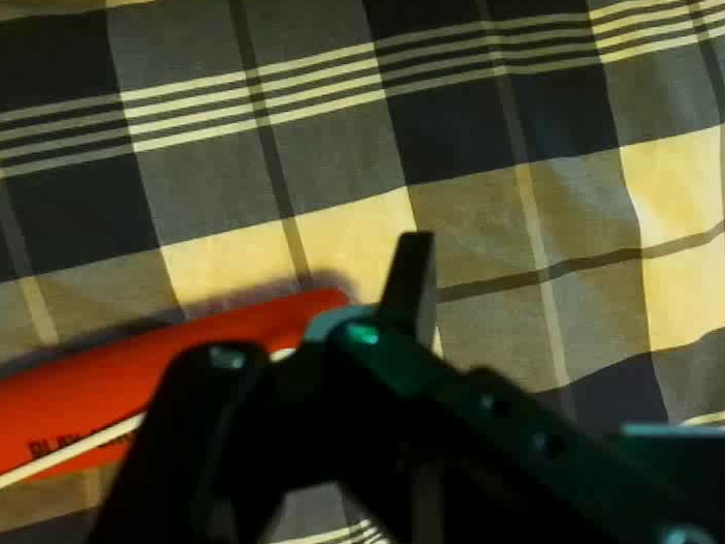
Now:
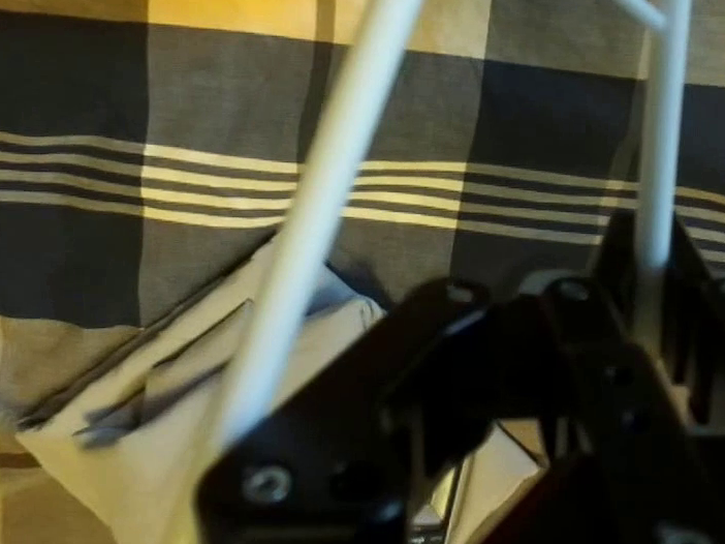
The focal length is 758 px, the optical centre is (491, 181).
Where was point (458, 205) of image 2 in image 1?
hidden
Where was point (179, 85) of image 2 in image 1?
hidden
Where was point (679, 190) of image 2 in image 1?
hidden
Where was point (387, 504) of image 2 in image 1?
on the gripper
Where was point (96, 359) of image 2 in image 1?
out of view
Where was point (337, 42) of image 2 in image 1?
hidden
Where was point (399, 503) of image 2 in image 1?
on the gripper
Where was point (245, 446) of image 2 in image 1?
on the gripper
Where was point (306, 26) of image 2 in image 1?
hidden
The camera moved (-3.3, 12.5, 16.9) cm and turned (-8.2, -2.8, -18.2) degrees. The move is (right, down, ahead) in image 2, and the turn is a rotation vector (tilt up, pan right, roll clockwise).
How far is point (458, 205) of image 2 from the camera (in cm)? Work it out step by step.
In image 1: hidden, so can't triangulate
Estimated depth: about 39.4 cm
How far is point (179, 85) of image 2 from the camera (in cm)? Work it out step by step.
In image 1: hidden, so can't triangulate
Estimated depth: about 36.0 cm
